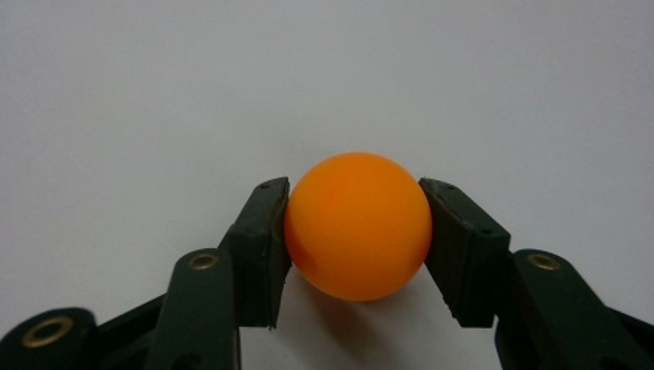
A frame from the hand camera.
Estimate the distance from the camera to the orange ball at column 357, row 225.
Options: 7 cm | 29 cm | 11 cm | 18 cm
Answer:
7 cm
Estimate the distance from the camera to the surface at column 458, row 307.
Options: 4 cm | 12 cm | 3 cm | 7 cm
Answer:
7 cm
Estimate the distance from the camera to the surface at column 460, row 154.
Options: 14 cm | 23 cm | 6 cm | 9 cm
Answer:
14 cm
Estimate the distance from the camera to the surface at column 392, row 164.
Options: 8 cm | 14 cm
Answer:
8 cm
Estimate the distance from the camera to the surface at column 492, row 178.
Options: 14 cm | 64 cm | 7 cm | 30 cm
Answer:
14 cm
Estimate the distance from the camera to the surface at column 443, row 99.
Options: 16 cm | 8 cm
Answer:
16 cm
